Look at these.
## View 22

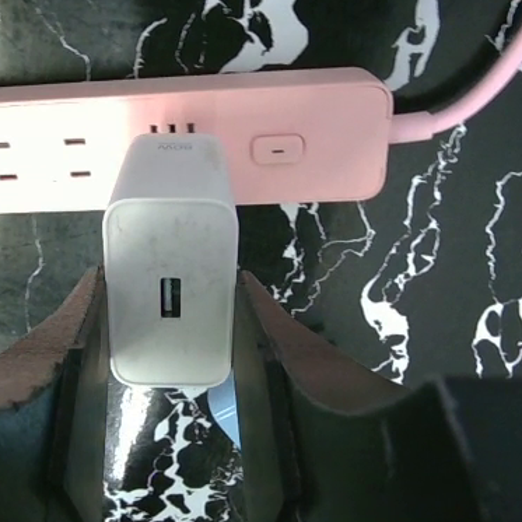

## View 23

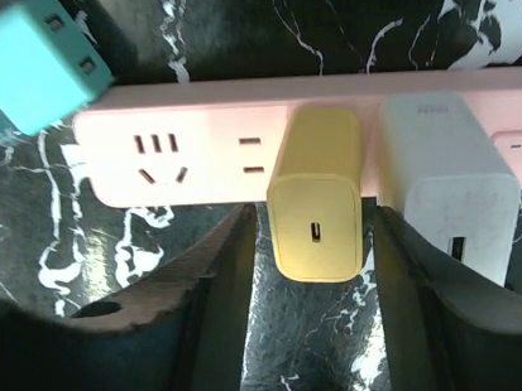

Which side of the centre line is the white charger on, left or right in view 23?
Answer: Right
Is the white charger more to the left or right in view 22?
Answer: Left
